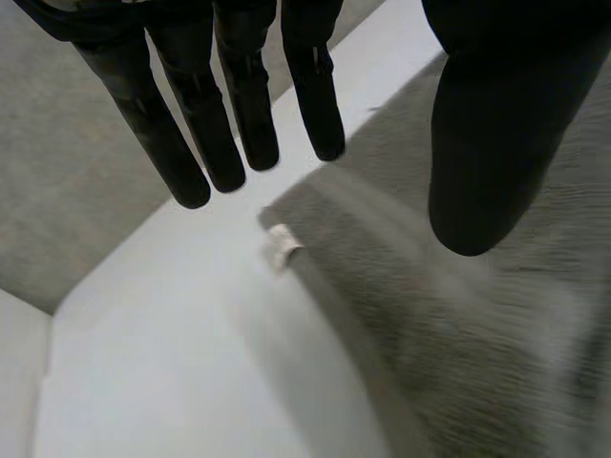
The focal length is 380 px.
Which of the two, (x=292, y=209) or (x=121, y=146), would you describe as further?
(x=121, y=146)

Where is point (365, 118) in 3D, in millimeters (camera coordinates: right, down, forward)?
(66, -128, 423)

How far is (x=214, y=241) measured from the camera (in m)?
0.424

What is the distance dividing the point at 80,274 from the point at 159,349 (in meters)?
0.311

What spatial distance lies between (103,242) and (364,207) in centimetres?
44.6

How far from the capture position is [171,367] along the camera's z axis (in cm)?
32.2

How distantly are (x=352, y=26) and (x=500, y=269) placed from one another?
611mm

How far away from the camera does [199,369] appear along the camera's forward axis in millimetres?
301

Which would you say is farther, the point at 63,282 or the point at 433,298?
the point at 63,282

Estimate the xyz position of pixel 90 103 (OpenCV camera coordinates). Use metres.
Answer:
(-0.293, -0.175, 0.504)

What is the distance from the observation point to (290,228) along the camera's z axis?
35.4cm

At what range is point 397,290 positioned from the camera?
9.64 inches

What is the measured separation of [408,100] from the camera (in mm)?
397

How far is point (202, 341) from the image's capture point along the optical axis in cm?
32.2

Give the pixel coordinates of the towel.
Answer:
(495, 316)

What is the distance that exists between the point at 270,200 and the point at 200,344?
16.7cm

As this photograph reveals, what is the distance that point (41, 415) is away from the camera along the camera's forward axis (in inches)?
15.06

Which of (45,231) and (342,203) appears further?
(45,231)
